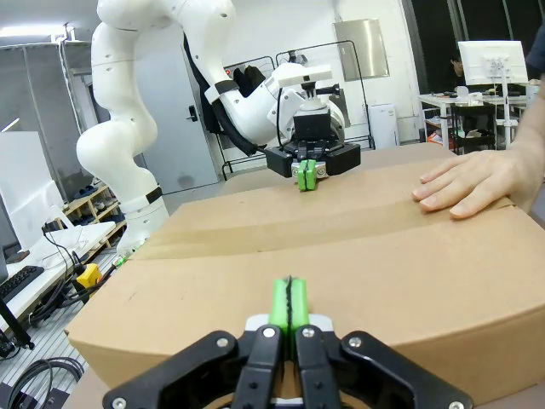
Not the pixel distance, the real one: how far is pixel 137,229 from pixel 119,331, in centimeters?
The distance separating pixel 137,229 and pixel 119,331 is roughly 60.0 cm.
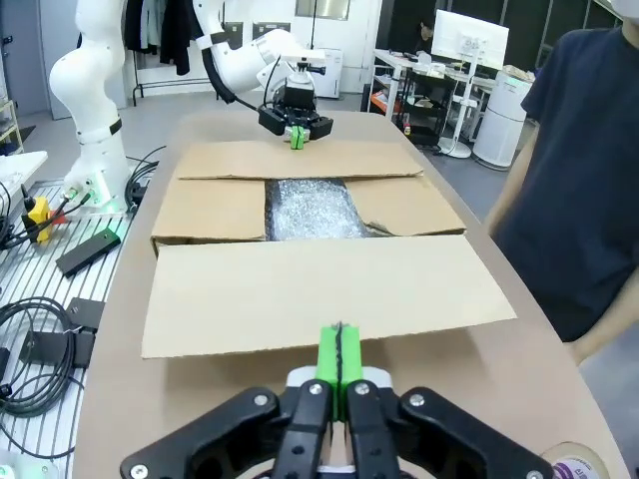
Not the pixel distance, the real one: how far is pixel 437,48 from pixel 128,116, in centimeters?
The distance separating pixel 437,48 and pixel 128,116 is roughly 304.3 cm.
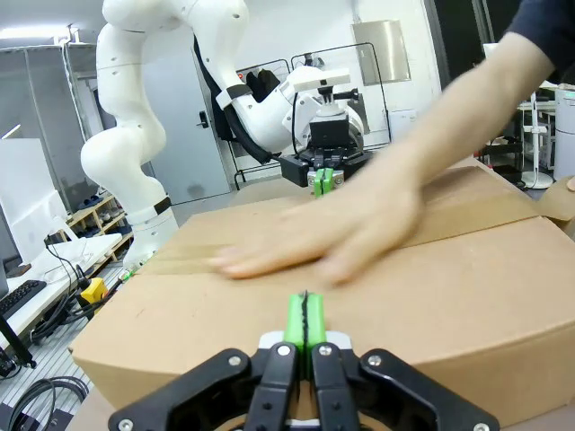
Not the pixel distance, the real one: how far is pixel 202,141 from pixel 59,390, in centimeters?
The distance separating pixel 202,141 and pixel 59,390 is roughly 358.6 cm.
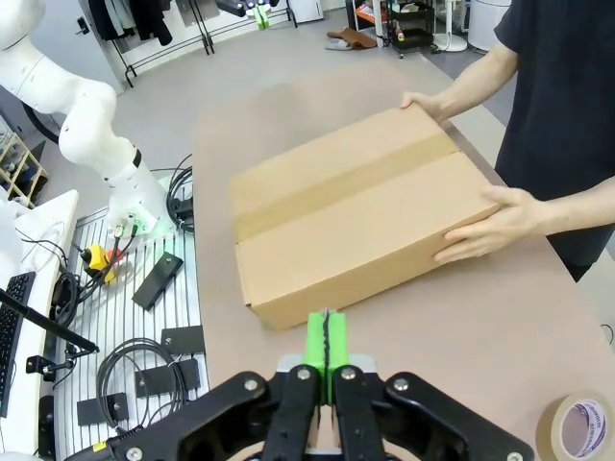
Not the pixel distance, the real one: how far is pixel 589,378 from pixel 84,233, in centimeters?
The distance separating pixel 589,378 and pixel 84,233 is roughly 129.1 cm.
